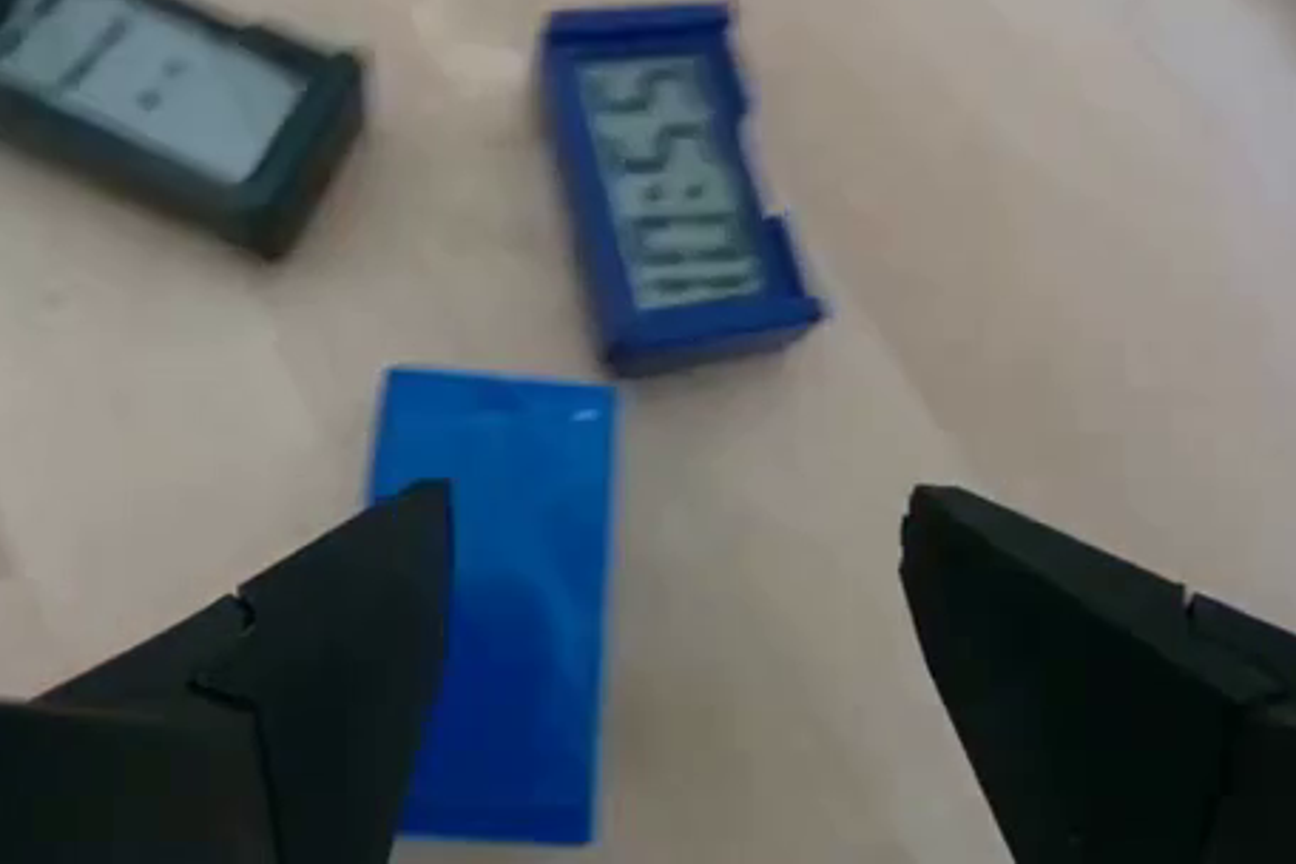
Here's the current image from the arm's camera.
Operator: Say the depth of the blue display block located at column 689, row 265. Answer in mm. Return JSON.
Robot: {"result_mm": 144}
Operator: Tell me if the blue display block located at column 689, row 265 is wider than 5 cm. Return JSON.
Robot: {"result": false}
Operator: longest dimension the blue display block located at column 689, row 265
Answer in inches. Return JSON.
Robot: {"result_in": 2.4}
